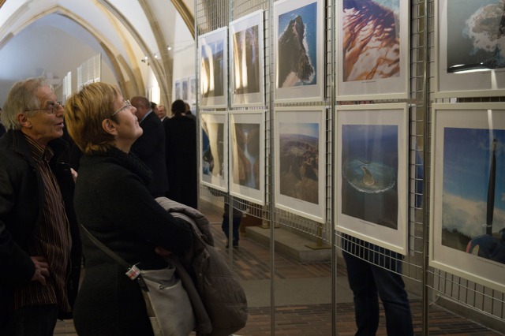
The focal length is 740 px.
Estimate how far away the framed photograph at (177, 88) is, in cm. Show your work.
Edges: (176, 80), (176, 99)
True span ~ 38.1 cm
Span in the image = 99 - 80 = 19 px
Distance = focal length * true span / span in the image = 740 * 38.1 / 19 = 1483.9 cm
